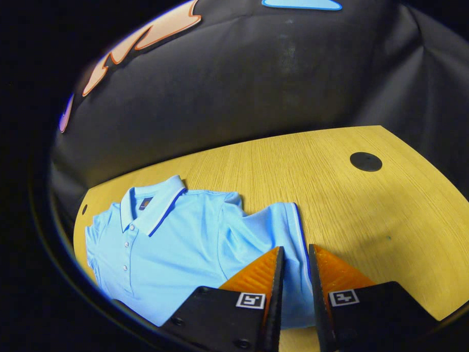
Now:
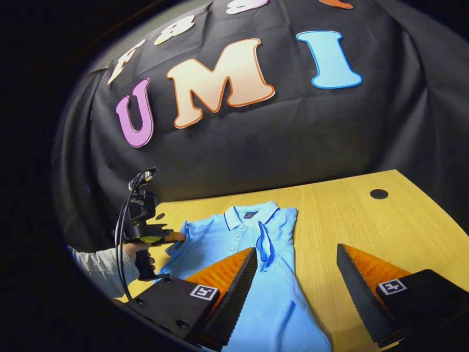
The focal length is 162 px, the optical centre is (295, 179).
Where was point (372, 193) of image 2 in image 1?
[354, 159]
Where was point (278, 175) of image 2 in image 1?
[194, 132]
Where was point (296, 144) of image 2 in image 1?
[220, 79]
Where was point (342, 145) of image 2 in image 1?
[300, 81]
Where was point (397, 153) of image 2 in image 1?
[382, 107]
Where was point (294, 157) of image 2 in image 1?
[217, 101]
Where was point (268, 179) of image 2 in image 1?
[181, 141]
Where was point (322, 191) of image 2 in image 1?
[261, 155]
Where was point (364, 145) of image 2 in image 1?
[336, 86]
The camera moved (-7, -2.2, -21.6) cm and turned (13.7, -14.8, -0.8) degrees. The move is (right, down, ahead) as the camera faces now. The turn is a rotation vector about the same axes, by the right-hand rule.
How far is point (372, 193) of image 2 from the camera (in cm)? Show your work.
Match in image 1: (354, 159)
Lens distortion: too large to triangulate
Depth ≈ 42.8 cm
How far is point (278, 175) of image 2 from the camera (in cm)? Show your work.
Match in image 1: (194, 132)
Lens distortion: too large to triangulate
Depth ≈ 55.4 cm
